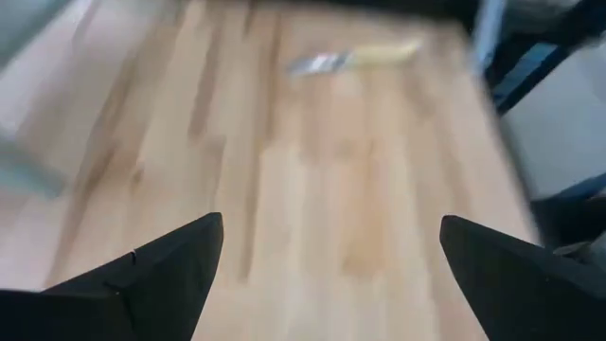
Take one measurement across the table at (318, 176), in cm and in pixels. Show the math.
Real size ≈ 50.9 cm
Edges: (82, 163), (515, 187)
Apparent size = √((515 - 82)² + (187 - 163)²) = 434 px
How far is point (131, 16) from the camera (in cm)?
43.9
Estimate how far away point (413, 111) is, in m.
0.427
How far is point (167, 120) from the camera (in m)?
0.362
